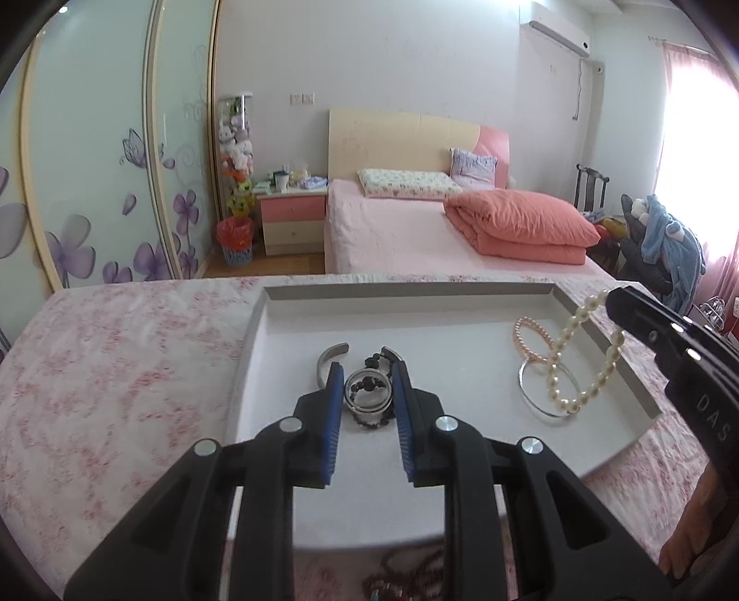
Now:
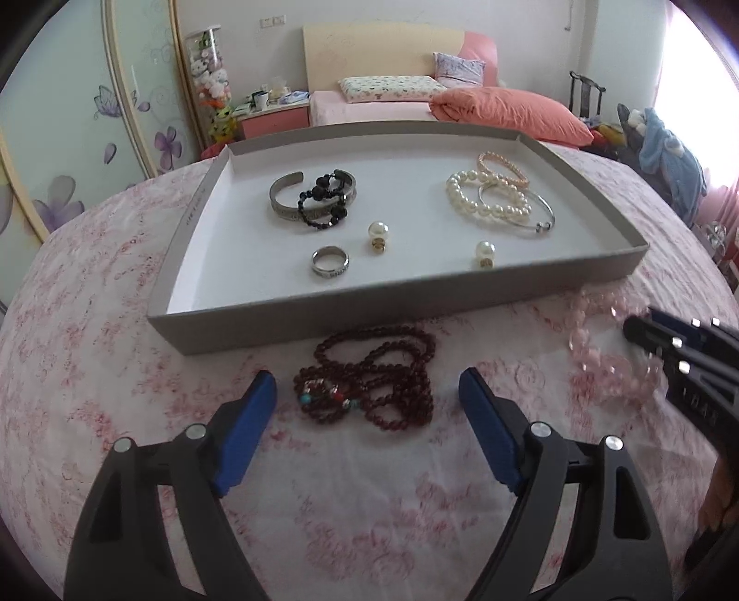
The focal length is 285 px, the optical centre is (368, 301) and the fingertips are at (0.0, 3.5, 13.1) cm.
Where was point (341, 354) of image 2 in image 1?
[401, 562]
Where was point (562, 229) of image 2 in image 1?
[588, 407]
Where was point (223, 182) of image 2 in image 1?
[260, 335]
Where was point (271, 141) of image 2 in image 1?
[312, 290]
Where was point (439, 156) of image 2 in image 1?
[477, 321]
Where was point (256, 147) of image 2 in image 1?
[295, 294]
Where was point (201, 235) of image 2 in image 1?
[245, 411]
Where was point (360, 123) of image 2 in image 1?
[403, 282]
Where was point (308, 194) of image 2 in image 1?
[359, 386]
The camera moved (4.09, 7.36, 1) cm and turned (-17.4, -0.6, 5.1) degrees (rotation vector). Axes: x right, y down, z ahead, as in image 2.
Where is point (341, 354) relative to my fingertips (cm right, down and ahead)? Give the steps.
In image 1: (401, 562)
Lens distortion: too large to triangulate
Depth by eye ~ 12.8 cm
Right of the camera = (x - centre x) * depth / focal length = (341 - 368) * 12.8 / 285 = -1.2 cm
Down from the camera = (y - centre y) * depth / focal length = (354 - 301) * 12.8 / 285 = 2.4 cm
Offset = (right, down, depth) - fingertips = (-1.2, 2.4, 12.8) - (0.0, 3.5, 13.1) = (-1.2, -1.1, -0.3) cm
Is that point where the fingertips would close? maybe
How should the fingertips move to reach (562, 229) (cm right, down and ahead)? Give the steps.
In image 1: (588, 407)
Lens distortion: too large to triangulate
Depth by eye ~ 18.7 cm
Right of the camera ~ 15.9 cm
Down from the camera ~ -5.9 cm
Offset = (right, down, depth) - fingertips = (15.9, -5.9, 18.7) - (0.0, 3.5, 13.1) = (15.9, -9.4, 5.6) cm
Is that point where the fingertips would close? no
